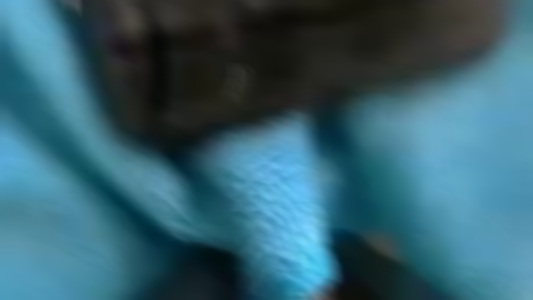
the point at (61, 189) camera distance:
9.4 centimetres
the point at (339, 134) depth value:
10.3 centimetres
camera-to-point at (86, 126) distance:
9.1 centimetres
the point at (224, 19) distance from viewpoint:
9.0 centimetres
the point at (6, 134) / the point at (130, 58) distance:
2.5 centimetres
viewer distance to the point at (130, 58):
8.7 centimetres
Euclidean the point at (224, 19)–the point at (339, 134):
2.8 centimetres
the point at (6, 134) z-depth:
9.4 centimetres
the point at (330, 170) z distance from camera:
10.3 centimetres
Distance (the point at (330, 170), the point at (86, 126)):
4.1 centimetres
